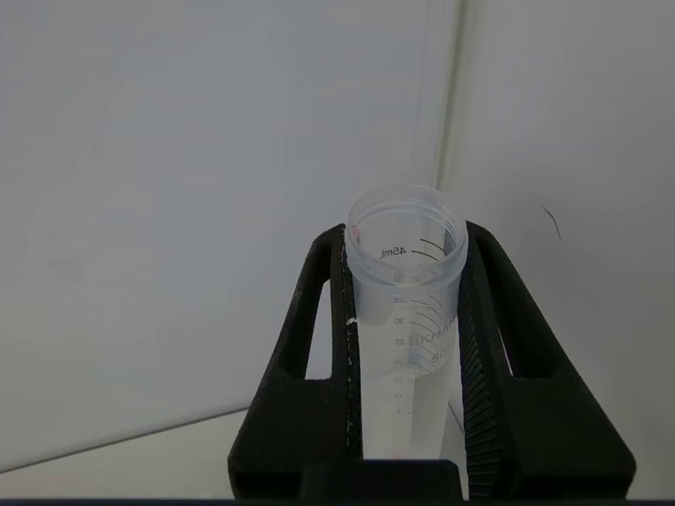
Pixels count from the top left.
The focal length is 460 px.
Question: What's the z-distance of the spot at (x=39, y=470) from the camera, in cm? Number only.
Answer: 37.5

Question: how far away is the spot at (x=229, y=39) from the camera in this shot
(in cm) Number only.
Answer: 22.1

Question: Relative to the camera, is the spot at (x=239, y=133) nearer than the spot at (x=176, y=423)?
Answer: yes

Question: Estimate the distance from the camera to the spot at (x=276, y=109). (in cm) Number only.
Answer: 24.9

Question: Find the distance between the spot at (x=122, y=140) and the camera. (in cm) Number only.
Answer: 23.7

Question: What's the z-distance of the spot at (x=92, y=180) from the camera, in cm? Number only.
Answer: 24.6

